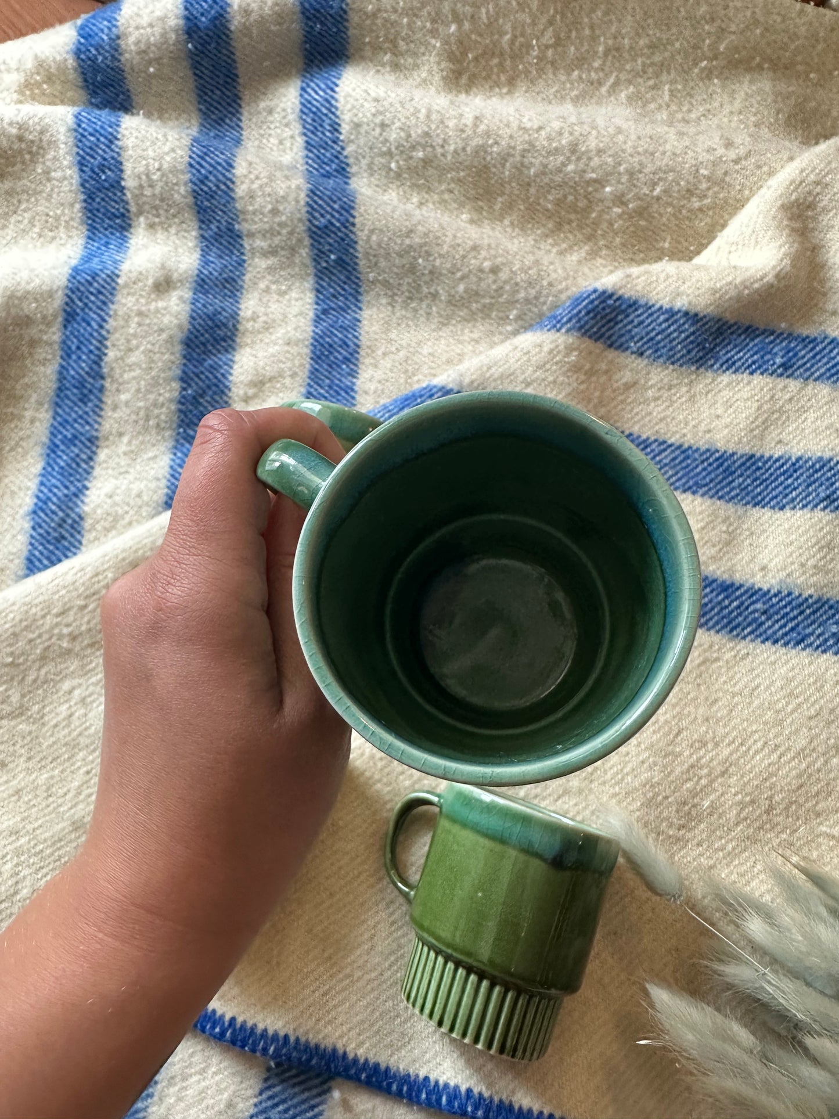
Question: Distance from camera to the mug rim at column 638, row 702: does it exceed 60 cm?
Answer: no

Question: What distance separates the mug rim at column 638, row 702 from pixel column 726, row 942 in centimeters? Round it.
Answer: ~12 cm

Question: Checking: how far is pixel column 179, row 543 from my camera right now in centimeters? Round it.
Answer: ~29 cm

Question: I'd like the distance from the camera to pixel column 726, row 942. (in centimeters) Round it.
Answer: ~33 cm

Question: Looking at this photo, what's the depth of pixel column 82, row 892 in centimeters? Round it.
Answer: ~30 cm

